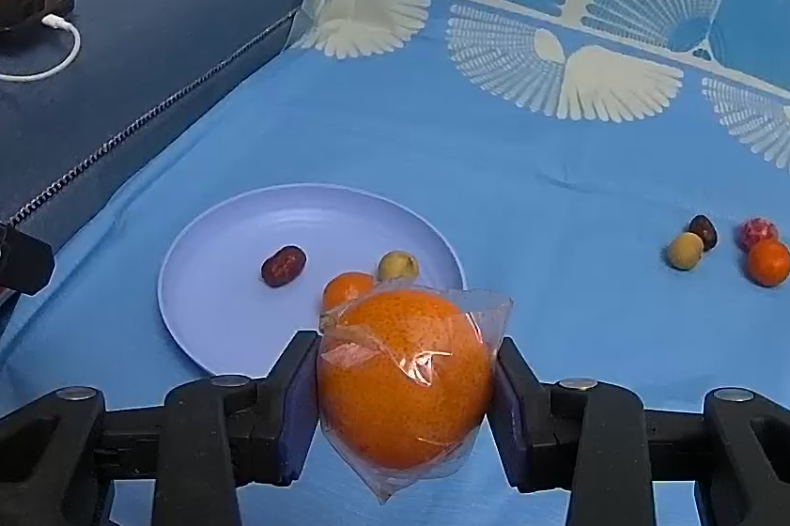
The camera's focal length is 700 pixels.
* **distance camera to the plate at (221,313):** 445 mm
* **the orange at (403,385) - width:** 33 mm
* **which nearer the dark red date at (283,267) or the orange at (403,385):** the orange
